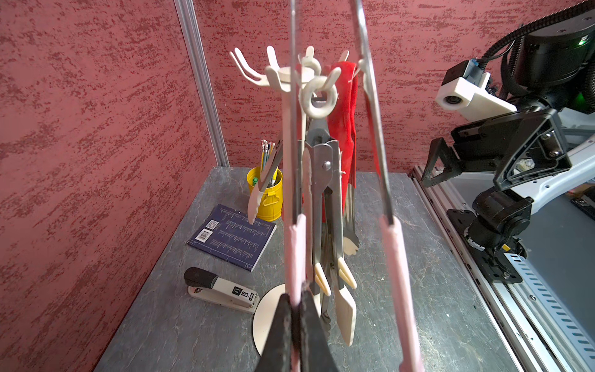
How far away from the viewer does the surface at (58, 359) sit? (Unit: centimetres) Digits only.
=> 30.1
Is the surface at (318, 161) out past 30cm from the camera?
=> Nope
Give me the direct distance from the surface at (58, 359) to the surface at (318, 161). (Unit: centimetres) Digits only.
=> 46.8
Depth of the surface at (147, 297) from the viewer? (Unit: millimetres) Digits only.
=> 430
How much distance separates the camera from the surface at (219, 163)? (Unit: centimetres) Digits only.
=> 80.6
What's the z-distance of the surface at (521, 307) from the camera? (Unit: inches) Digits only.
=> 16.5
